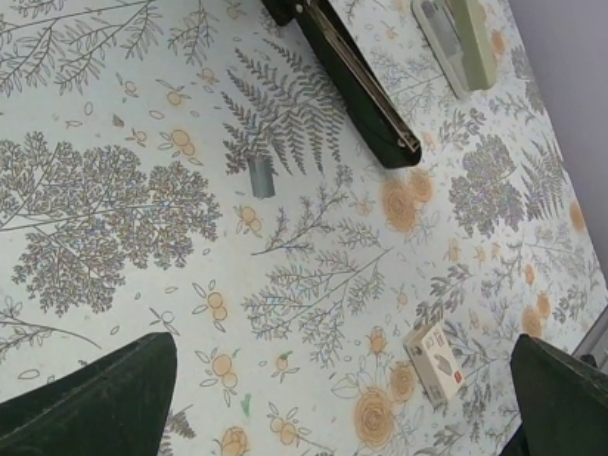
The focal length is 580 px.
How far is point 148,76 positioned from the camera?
342 mm

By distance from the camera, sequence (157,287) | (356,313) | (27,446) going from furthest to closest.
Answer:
(356,313)
(157,287)
(27,446)

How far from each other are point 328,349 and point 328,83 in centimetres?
20.1

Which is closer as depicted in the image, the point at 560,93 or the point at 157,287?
the point at 157,287

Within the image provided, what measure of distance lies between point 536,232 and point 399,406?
315mm

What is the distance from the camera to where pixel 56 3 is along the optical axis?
12.49 inches

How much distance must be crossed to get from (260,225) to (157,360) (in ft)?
0.767

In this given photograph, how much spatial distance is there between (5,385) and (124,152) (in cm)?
13.1

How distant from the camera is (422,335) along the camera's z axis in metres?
0.433

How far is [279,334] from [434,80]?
32.0cm

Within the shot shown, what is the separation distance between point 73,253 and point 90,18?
0.131 meters

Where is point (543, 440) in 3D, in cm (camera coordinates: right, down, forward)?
(5.3, 4.7, 12.0)

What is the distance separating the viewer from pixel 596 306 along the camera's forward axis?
69.7cm

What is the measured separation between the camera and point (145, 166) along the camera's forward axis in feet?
1.069

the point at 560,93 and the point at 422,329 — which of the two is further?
the point at 560,93

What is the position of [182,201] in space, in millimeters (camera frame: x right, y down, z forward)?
(-68, -14, 335)

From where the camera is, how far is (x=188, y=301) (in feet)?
1.052

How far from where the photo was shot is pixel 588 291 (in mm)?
688

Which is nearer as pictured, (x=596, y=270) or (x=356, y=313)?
(x=356, y=313)

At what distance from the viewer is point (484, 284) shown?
1.734 ft

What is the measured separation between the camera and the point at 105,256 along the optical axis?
297 millimetres

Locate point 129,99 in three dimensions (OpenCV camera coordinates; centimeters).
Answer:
(-9.4, -6.9, 33.0)

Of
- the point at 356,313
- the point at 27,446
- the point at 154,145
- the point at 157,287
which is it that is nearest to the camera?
the point at 27,446
